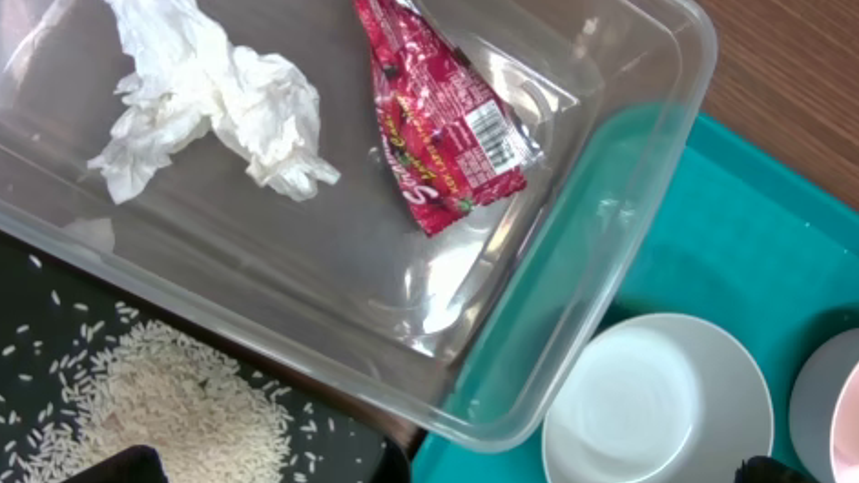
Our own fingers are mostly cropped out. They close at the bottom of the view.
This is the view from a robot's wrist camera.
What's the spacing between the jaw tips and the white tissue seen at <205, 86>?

roughly 20.5 centimetres

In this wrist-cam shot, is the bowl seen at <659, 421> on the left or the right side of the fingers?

I'd say right.

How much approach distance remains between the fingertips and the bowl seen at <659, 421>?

19.1 centimetres.

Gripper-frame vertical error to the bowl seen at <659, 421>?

It's 15.0 centimetres down.

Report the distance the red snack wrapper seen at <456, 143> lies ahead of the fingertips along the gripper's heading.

About 21.0 centimetres.

